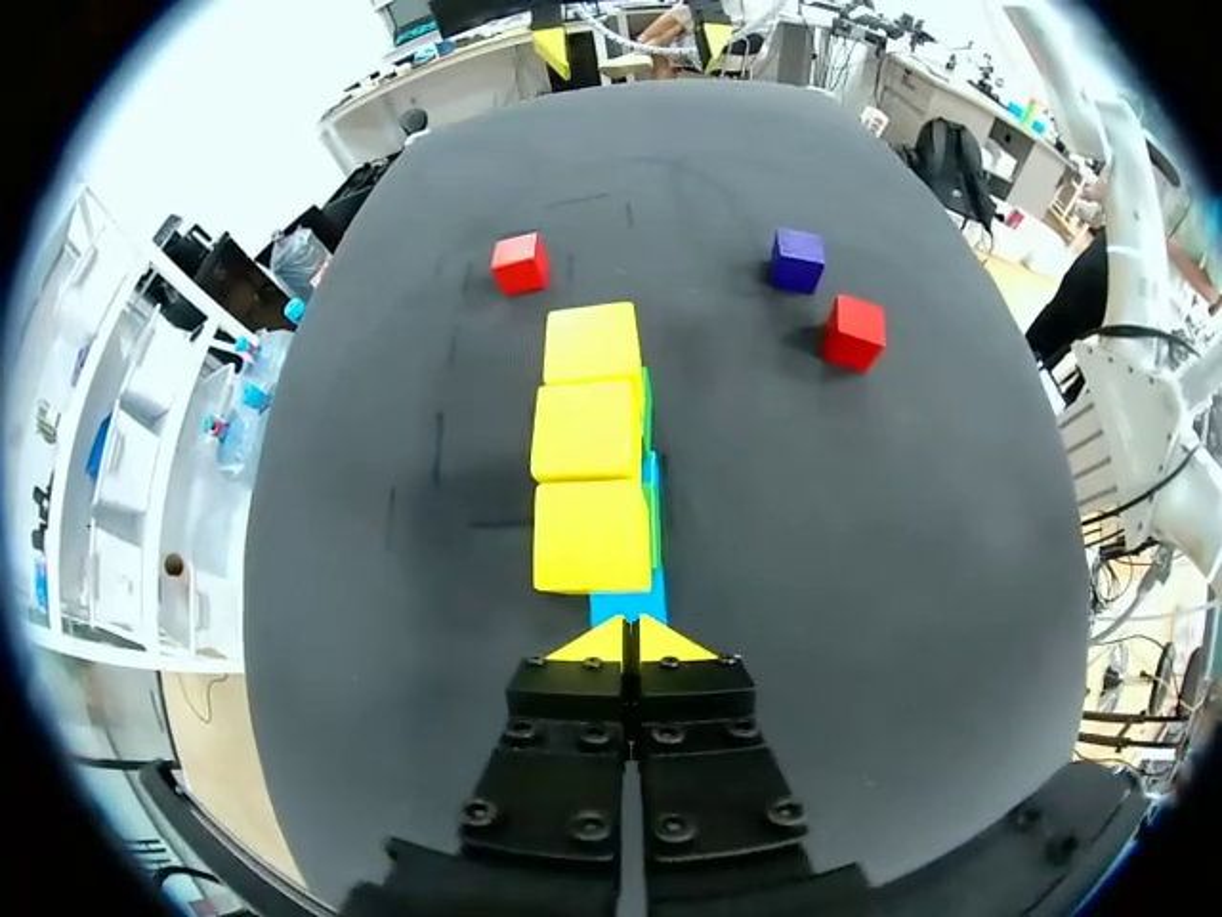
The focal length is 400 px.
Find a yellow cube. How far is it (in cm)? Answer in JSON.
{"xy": [592, 524], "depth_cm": 11.1}
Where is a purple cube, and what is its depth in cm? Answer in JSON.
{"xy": [799, 258], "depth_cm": 20.8}
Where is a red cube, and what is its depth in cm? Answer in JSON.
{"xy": [520, 258], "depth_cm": 22.9}
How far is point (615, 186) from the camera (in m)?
0.292
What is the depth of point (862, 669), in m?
0.161
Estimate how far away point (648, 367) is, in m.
0.226
